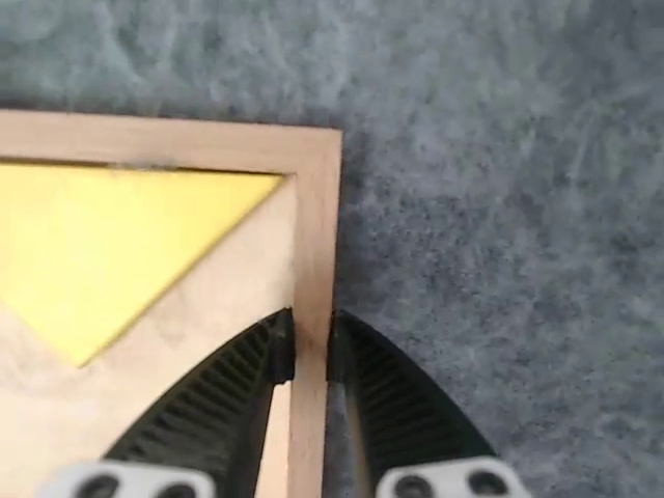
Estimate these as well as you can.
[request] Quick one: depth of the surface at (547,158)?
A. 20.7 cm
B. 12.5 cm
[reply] B
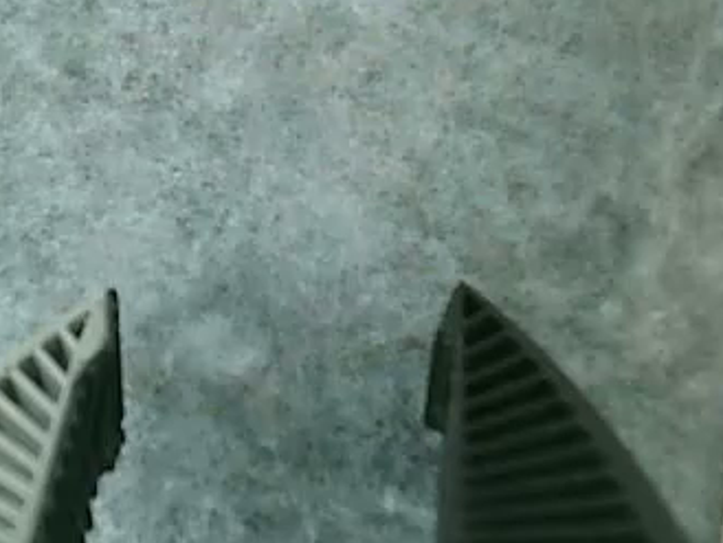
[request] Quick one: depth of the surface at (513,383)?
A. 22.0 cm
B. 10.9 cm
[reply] B
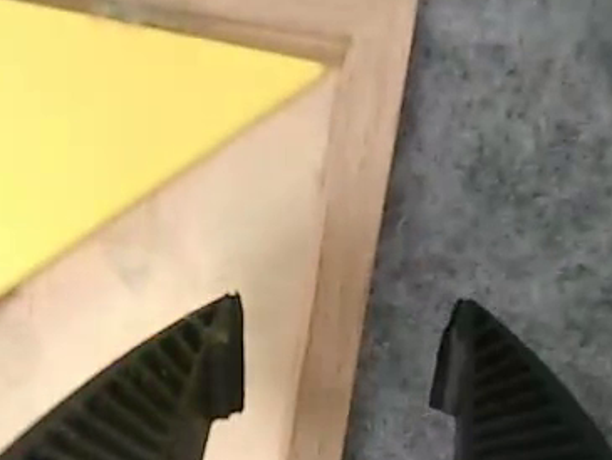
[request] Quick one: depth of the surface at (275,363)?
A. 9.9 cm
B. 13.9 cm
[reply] B
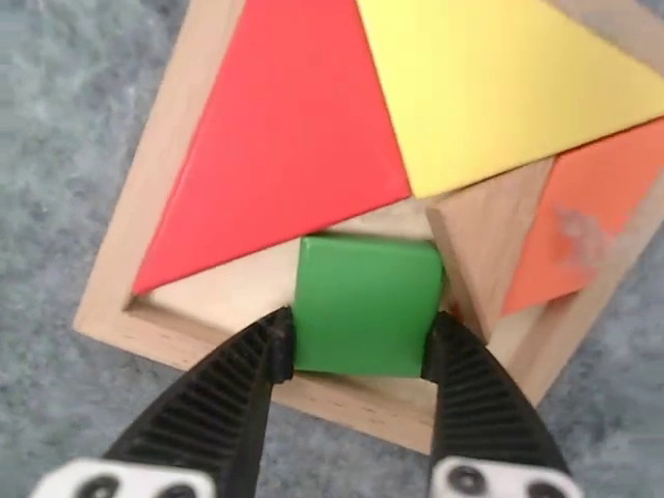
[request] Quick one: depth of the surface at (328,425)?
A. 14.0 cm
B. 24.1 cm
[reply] A
